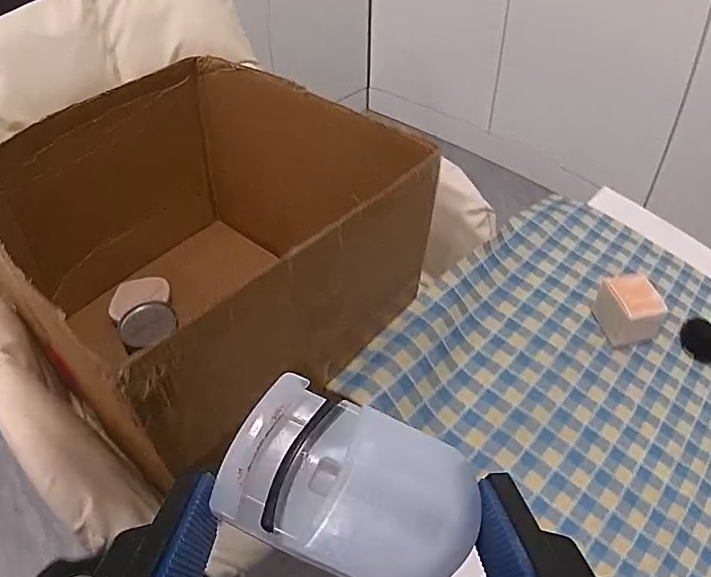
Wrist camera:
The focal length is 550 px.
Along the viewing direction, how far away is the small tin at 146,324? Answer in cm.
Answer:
Approximately 54.6 cm.
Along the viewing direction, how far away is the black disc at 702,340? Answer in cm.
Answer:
Approximately 50.5 cm.
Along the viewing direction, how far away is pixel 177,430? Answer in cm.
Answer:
Approximately 30.9 cm.
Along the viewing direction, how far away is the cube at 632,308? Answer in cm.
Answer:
Approximately 48.0 cm.
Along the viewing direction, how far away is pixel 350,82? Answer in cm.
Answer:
Approximately 165.0 cm.
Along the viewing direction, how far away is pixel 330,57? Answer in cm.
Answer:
Approximately 154.1 cm.
